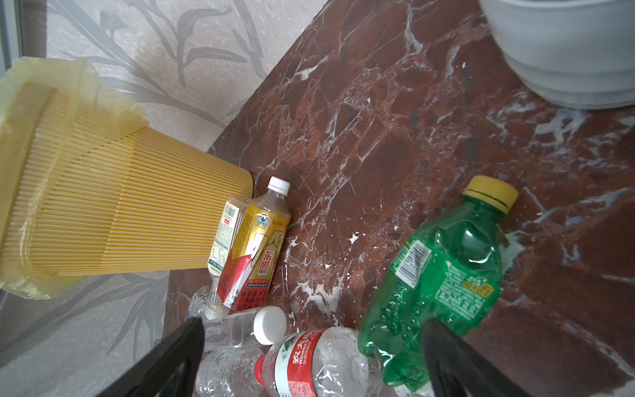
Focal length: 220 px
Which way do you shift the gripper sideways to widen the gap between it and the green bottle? left
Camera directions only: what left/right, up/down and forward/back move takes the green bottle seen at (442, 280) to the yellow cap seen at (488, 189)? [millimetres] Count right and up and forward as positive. +29, +63, -8
